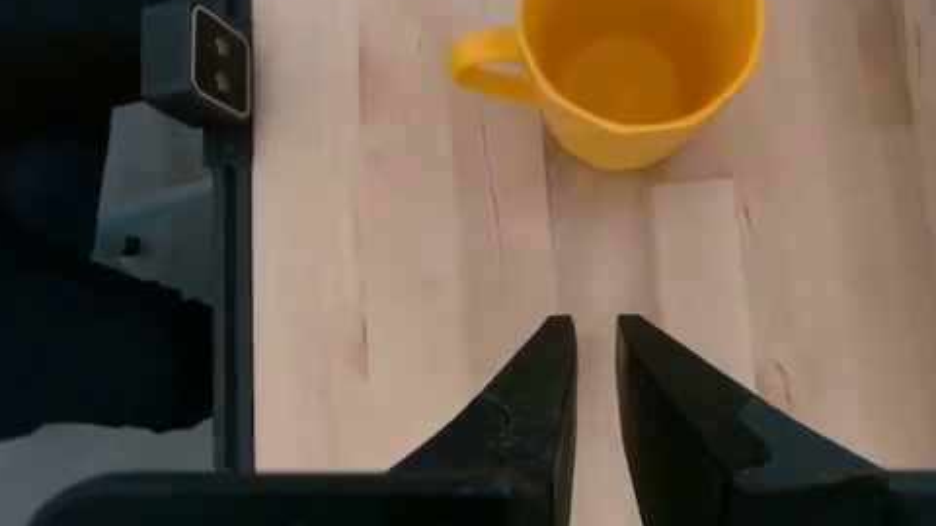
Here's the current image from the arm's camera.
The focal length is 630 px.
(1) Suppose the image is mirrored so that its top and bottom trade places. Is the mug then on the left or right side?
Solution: right
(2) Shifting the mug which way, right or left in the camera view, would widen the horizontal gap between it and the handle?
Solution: right
